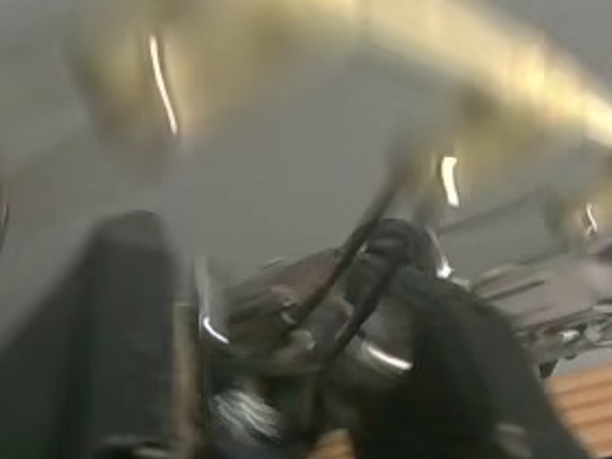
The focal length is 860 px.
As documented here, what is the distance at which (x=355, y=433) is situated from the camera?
0.274 ft

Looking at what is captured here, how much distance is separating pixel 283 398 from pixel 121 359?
0.025m

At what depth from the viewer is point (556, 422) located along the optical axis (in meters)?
0.077

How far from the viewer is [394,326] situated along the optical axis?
0.086 metres

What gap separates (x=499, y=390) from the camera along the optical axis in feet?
0.254

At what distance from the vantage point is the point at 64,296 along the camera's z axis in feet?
0.250

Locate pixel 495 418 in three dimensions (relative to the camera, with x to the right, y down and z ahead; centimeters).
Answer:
(1.5, 1.6, 7.4)

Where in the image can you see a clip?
(250,451)

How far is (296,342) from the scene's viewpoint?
0.297 ft

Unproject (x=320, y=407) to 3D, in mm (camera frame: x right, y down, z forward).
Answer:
(1, 18, 89)

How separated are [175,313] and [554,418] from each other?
0.034 m

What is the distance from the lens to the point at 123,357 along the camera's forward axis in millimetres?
70

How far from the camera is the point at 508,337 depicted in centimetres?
8.6
